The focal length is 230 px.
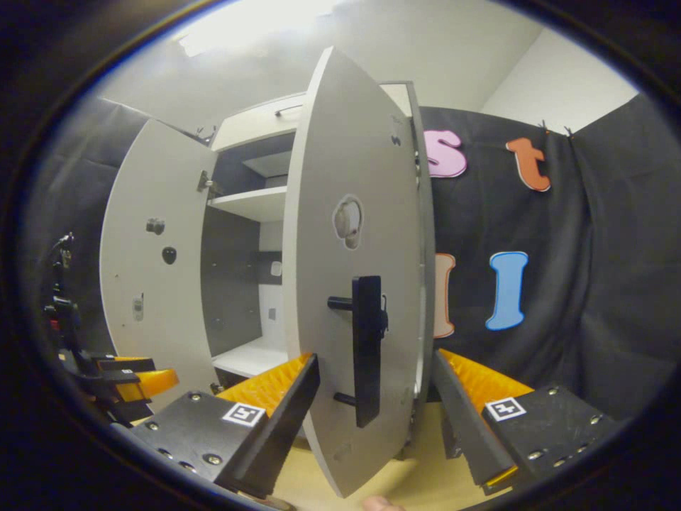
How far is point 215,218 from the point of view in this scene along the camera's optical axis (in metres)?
0.539

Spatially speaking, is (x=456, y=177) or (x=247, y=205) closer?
(x=247, y=205)

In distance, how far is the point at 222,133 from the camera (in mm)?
481

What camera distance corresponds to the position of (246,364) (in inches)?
19.37

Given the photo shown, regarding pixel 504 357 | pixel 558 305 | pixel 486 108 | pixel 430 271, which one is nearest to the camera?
pixel 430 271

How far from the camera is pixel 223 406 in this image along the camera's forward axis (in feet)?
0.225

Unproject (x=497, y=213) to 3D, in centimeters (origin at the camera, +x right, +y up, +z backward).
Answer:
(49.5, 15.9, -59.1)

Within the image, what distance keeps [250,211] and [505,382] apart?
0.660 metres

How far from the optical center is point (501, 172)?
1.919 feet

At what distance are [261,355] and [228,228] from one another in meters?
0.412

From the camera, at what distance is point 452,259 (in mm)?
644

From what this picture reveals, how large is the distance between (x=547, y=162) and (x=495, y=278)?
0.562 m

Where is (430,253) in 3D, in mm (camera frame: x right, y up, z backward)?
(138, 5, -330)

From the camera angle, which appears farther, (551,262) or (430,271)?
(551,262)

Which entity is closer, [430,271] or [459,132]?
[430,271]

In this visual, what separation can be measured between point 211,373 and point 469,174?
40.32 inches

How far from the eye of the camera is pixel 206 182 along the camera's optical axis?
473 mm

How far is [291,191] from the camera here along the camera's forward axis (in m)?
0.159

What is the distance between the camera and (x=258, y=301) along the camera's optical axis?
0.725 metres

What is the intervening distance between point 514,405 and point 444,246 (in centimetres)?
66.1

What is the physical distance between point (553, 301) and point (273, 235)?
0.974 m

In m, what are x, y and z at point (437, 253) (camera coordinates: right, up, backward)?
(0.299, 0.007, -0.661)

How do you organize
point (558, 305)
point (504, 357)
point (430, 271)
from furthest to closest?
point (504, 357) → point (558, 305) → point (430, 271)
